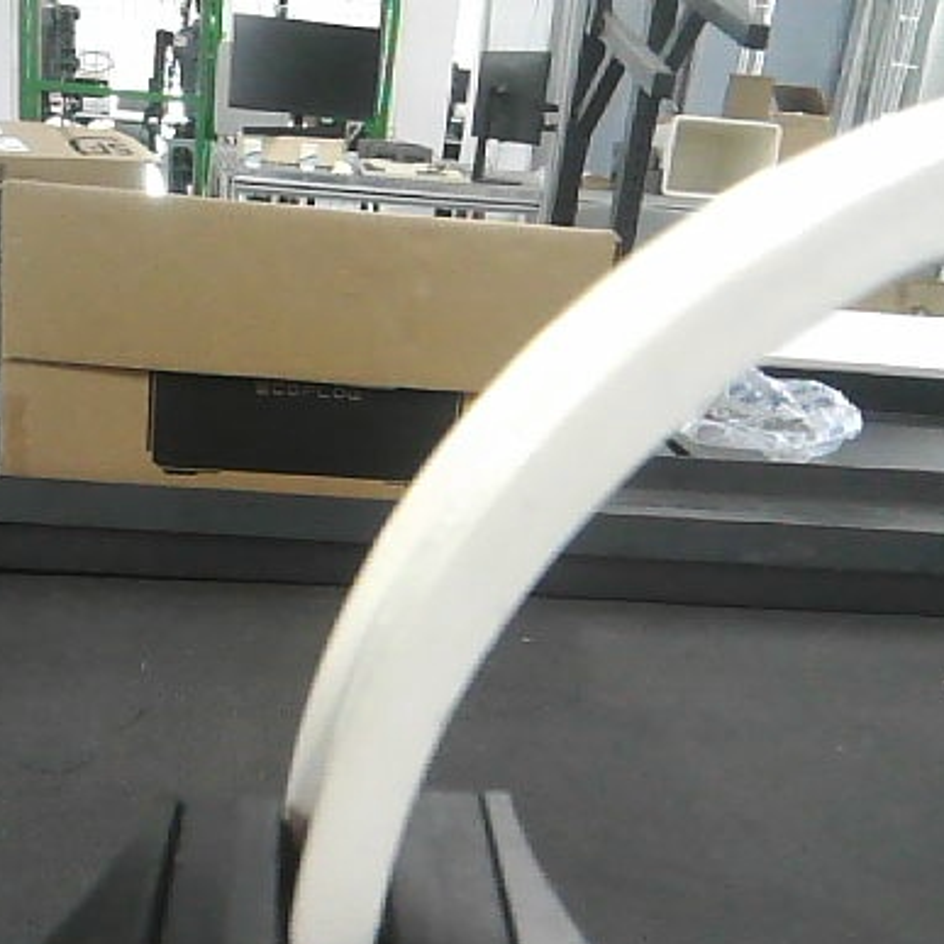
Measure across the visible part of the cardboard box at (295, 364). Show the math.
Physical span ≈ 21.5 cm
Opposite edges: (285, 492), (309, 208)
Apparent span = sqrt((309 - 285)^2 + (492 - 208)^2) = 285 px
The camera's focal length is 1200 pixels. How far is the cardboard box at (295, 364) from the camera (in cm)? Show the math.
Distance from the camera = focal length * physical span / apparent span = 1200 * 21.5 / 285 = 90.5 cm
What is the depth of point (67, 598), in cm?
89.8
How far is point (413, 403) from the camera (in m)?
0.925
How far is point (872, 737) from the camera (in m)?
0.806
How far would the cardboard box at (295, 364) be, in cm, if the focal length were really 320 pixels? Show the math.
Distance from the camera = focal length * physical span / apparent span = 320 * 21.5 / 285 = 24.1 cm
